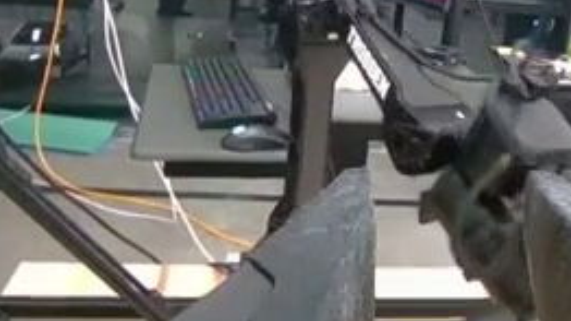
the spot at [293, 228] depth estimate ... 86 millimeters
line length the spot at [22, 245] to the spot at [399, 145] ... 658 millimeters
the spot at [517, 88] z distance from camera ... 521 millimeters
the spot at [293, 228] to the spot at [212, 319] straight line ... 22 millimeters
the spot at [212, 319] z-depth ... 66 millimeters
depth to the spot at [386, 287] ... 1021 millimeters
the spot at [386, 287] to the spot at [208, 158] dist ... 448 millimeters
